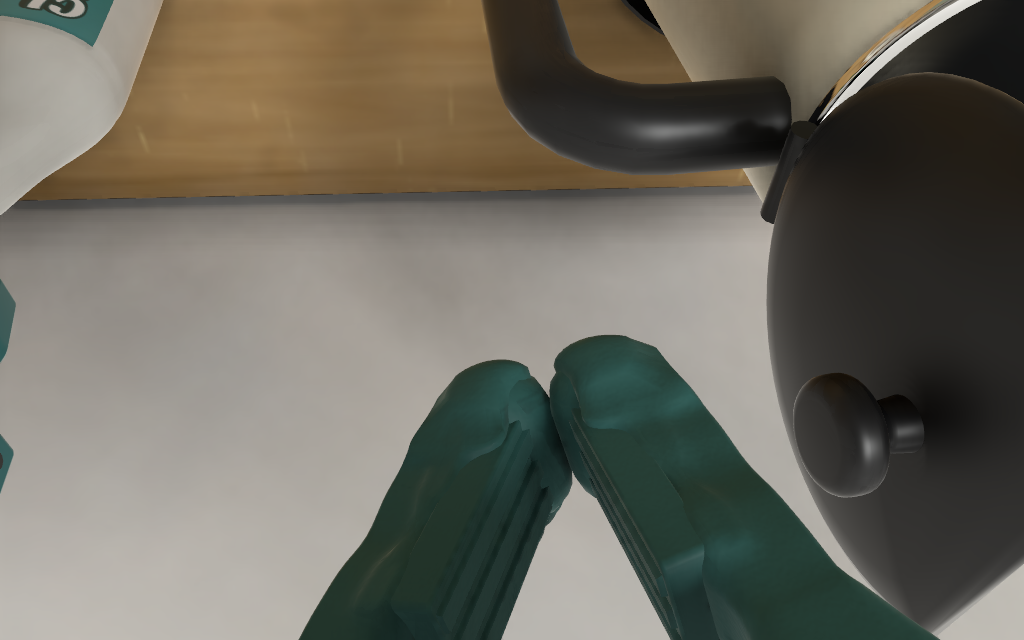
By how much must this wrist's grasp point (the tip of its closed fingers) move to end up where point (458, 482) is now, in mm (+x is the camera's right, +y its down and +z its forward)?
(-14, 7, -21)

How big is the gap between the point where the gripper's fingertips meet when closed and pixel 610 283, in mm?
345

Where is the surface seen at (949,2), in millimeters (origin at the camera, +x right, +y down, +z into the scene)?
(95, -69, 183)

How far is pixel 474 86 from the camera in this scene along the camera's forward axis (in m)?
0.439

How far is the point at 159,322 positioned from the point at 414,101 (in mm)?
175

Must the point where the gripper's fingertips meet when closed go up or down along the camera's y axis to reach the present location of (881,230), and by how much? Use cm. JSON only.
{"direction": "up", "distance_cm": 3.0}

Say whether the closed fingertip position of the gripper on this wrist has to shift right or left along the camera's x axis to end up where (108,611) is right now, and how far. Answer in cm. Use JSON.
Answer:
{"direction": "left", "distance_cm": 16.9}

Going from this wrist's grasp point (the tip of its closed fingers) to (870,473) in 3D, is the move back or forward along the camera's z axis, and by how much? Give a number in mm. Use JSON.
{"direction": "forward", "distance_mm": 32}

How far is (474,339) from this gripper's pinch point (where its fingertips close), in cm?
31.3

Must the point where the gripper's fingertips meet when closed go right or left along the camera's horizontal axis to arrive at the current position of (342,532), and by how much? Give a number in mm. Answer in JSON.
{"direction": "left", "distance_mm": 80}

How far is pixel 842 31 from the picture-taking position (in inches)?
7.97

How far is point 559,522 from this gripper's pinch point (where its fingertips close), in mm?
260

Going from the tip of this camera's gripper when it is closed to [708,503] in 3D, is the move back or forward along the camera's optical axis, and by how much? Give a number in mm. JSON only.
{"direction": "back", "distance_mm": 36}

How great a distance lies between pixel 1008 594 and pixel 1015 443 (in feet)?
0.878

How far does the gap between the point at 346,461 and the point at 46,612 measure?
0.431 feet

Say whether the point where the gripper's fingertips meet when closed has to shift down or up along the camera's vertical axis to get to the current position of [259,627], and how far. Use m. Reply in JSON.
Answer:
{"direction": "down", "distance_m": 0.110}

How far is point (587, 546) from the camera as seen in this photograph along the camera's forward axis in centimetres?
36.3

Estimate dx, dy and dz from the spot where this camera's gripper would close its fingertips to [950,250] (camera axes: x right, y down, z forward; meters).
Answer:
(0.070, -0.025, 0.026)

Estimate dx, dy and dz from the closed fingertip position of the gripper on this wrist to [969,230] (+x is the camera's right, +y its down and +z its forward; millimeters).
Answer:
(71, -28, 22)

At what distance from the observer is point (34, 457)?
38.1 centimetres
